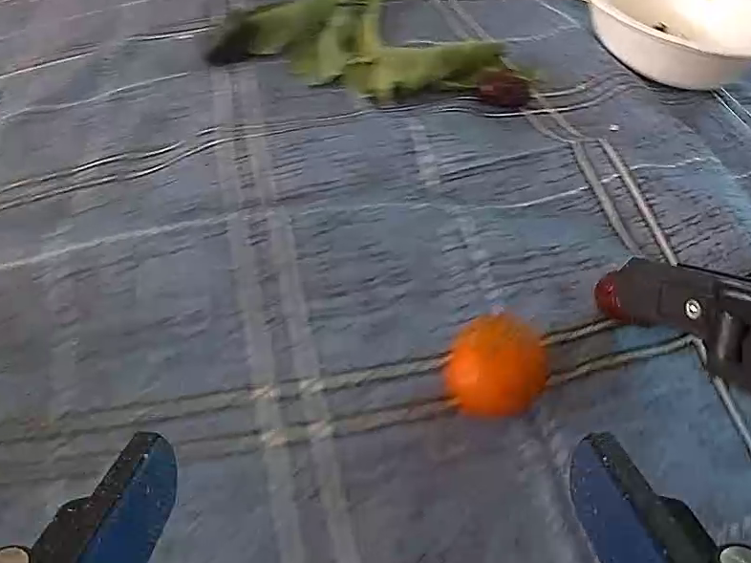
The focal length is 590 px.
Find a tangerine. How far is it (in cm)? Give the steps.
Location: (497, 367)
Endpoints: (496, 313), (496, 416)
Size in the image = 416 - 313 = 103 px
Physical size ~ 3.1 cm
Distance from the camera = focal length * physical size / size in the image = 590 * 3.1 / 103 = 17.8 cm
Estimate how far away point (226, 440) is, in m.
0.170
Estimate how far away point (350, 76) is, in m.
0.296
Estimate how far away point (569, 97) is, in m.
0.300
